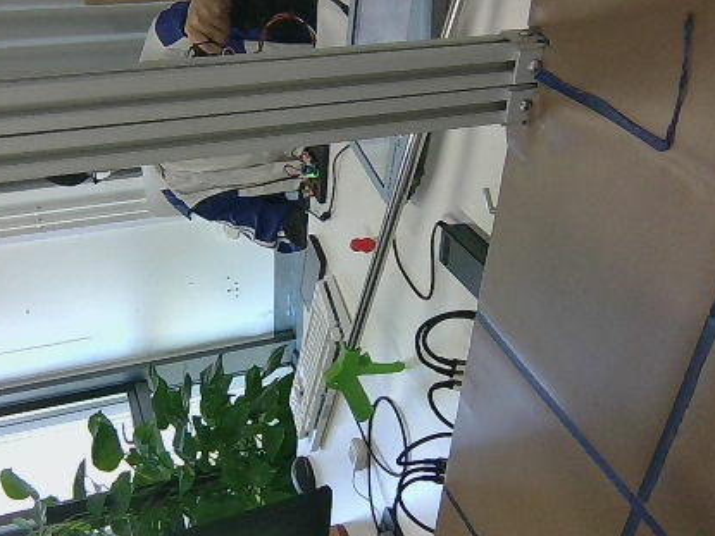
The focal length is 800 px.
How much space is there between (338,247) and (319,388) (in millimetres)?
284

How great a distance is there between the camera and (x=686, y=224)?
1.639ft

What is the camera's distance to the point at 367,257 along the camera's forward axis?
120.2 cm

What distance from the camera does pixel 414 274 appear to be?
1.055 metres

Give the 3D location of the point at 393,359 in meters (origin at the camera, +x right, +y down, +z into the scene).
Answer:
(0.053, 0.135, 1.184)

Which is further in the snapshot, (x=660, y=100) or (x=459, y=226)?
(x=459, y=226)

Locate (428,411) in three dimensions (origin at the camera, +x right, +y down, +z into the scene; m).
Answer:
(0.096, 0.195, 1.097)

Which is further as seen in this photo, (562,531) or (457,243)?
(457,243)

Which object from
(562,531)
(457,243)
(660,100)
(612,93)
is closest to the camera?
(660,100)

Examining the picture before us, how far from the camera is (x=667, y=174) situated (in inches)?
20.00

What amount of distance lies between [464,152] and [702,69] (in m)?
0.424

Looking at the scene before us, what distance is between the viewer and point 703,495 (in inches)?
20.53

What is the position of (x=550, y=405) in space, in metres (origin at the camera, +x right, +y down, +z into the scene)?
(0.159, 0.114, 0.673)

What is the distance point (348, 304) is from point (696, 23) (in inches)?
35.15

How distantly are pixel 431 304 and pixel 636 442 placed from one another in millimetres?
460

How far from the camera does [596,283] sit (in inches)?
23.16

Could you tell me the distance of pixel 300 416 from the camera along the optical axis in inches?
64.63

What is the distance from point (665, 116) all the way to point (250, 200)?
1.316 m

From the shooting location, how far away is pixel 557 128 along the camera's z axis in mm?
601

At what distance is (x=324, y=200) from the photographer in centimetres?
134.1

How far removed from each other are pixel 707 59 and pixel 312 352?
1069 millimetres

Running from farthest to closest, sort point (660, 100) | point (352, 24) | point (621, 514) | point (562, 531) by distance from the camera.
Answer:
point (352, 24), point (562, 531), point (621, 514), point (660, 100)
